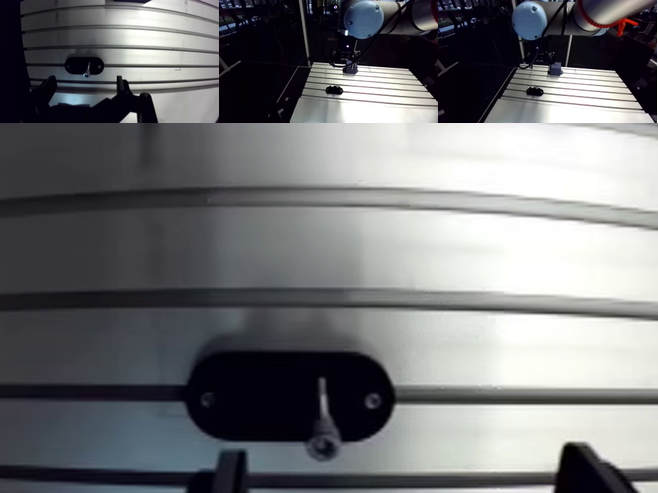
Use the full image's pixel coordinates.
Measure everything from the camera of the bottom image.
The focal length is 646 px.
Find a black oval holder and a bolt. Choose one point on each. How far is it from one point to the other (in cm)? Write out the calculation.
Black oval holder: pixel (238, 395), depth ~ 31.6 cm
Bolt: pixel (323, 418), depth ~ 28.9 cm
Offset across the image ~ 4.2 cm
Depth offset = 31.6 - 28.9 = 2.7 cm
Total distance = sqrt(offset across the image**2 + depth offset**2) = sqrt(4.2**2 + 2.7**2) = 5.0 cm
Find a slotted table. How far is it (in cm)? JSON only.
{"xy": [510, 272], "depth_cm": 30.6}
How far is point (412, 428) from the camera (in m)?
0.336
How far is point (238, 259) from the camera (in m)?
0.306
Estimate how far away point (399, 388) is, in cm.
33.2
